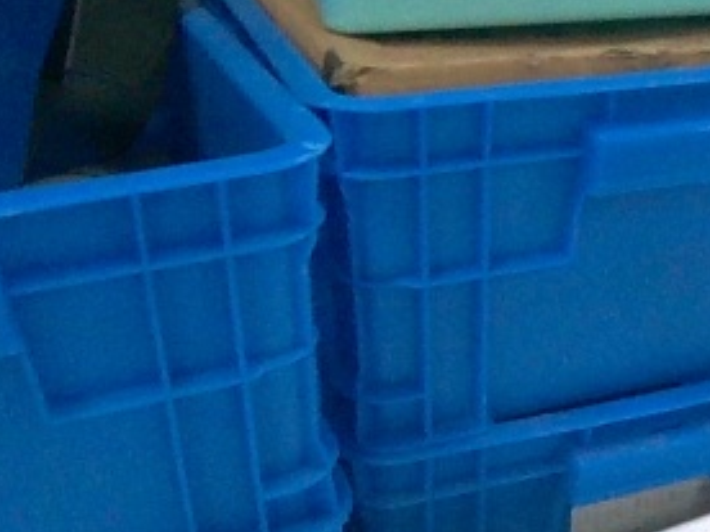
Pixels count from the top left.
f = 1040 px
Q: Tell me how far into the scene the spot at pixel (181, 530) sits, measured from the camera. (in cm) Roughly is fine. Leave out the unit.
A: 39
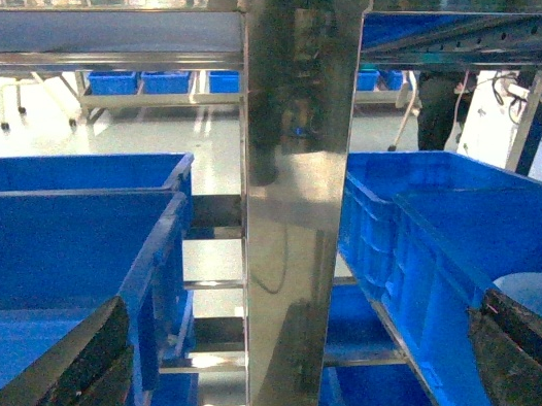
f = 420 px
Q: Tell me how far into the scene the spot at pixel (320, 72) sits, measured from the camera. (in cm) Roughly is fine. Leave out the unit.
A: 14
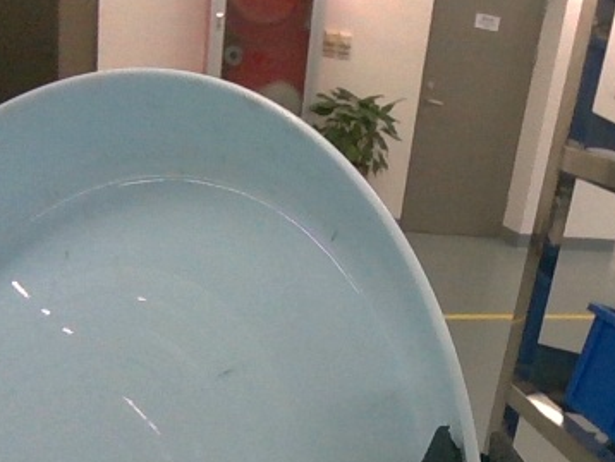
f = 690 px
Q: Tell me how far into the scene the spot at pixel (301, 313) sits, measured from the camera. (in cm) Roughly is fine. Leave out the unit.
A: 12
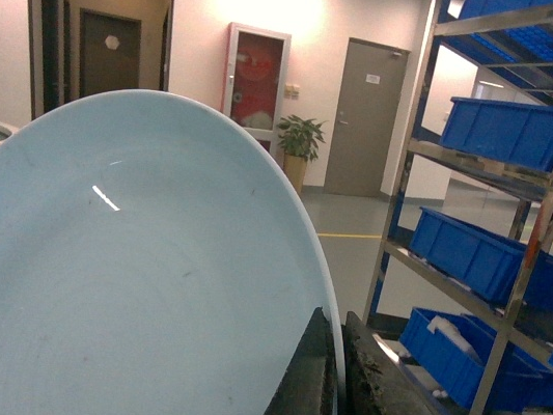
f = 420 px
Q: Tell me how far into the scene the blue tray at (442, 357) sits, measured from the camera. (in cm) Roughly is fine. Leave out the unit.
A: 153
